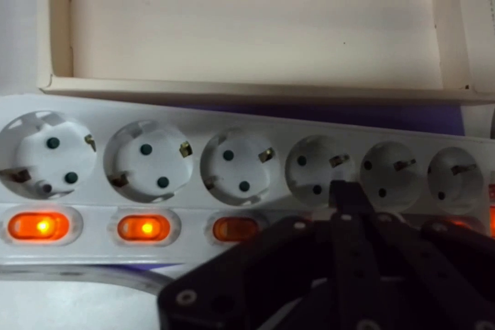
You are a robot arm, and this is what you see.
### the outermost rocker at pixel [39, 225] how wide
roughly 0.014 m

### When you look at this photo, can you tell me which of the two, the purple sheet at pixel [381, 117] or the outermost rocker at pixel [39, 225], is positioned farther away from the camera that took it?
the purple sheet

